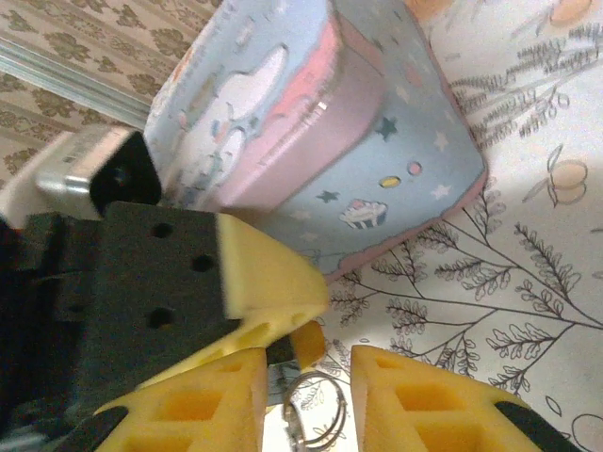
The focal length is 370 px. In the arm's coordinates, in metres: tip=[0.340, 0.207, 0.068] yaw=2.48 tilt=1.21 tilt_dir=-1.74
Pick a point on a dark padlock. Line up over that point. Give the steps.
Dark padlock: pixel (279, 353)
Where the gripper would land: (308, 365)
Error right in the picture: about -0.013 m
Error up in the picture: about 0.005 m
Picture right, in the arm's axes = (cos(yaw), sin(yaw)) = (cos(2.48), sin(2.48)) = (-0.789, 0.614)
Picture up, in the arm's axes = (-sin(yaw), cos(yaw)) = (-0.614, -0.789)
Move = error right * picture right + error up * picture up = -0.013 * (-0.789, 0.614) + 0.005 * (-0.614, -0.789) = (0.007, -0.012) m
Target = tip + move = (0.340, 0.207) + (0.007, -0.012) = (0.347, 0.195) m
Length of the move = sqrt(0.007^2 + (-0.012)^2) = 0.014 m
Lined up before the move (within 0.02 m)? 0.014 < 0.02, so yes
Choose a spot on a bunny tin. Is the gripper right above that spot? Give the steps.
Bunny tin: pixel (378, 141)
Where the gripper would land: (308, 365)
Error right in the picture: about 0.030 m
Error up in the picture: about 0.054 m
Picture right, in the arm's axes = (cos(yaw), sin(yaw)) = (cos(2.48), sin(2.48)) = (-0.789, 0.614)
Picture up, in the arm's axes = (-sin(yaw), cos(yaw)) = (-0.614, -0.789)
Move = error right * picture right + error up * picture up = 0.030 * (-0.789, 0.614) + 0.054 * (-0.614, -0.789) = (-0.057, -0.024) m
Target = tip + move = (0.340, 0.207) + (-0.057, -0.024) = (0.283, 0.183) m
Length of the move = sqrt((-0.057)^2 + (-0.024)^2) = 0.062 m
Lined up (within 0.02 m)? 0.062 >= 0.02, so no
